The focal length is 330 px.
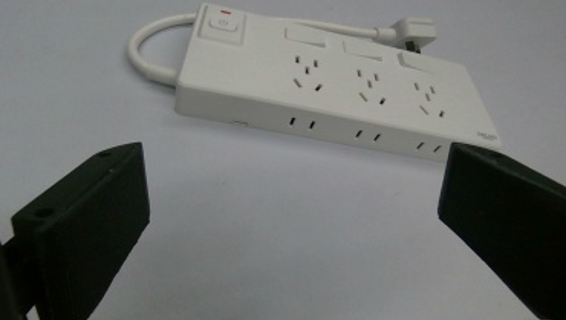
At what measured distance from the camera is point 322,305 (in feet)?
0.518

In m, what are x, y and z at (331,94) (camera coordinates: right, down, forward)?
(0.030, -0.041, 0.209)

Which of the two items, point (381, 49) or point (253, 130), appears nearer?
point (253, 130)

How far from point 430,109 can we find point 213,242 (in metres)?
0.166

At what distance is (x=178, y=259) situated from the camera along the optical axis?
0.499 feet

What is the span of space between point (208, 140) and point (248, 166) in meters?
0.028

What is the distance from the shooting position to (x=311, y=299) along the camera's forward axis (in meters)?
0.158

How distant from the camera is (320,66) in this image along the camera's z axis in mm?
221

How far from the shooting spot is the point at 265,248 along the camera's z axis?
0.166 m

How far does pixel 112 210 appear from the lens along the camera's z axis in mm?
77

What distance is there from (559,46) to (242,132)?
0.424m

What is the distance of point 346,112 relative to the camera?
20.3 cm

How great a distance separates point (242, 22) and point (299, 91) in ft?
0.226

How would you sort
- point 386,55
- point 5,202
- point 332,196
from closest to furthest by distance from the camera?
point 5,202, point 332,196, point 386,55

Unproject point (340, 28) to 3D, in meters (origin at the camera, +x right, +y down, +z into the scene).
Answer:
(0.045, -0.103, 0.260)

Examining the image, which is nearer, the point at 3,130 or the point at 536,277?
the point at 536,277

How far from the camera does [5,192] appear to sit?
0.483ft

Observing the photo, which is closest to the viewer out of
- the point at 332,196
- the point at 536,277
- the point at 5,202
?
the point at 536,277

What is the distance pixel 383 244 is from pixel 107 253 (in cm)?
14.8

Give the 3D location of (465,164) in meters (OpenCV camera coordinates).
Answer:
(0.050, 0.001, 0.092)

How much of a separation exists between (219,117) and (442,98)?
0.157m

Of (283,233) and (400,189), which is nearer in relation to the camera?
(283,233)

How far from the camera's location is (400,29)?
27.0cm
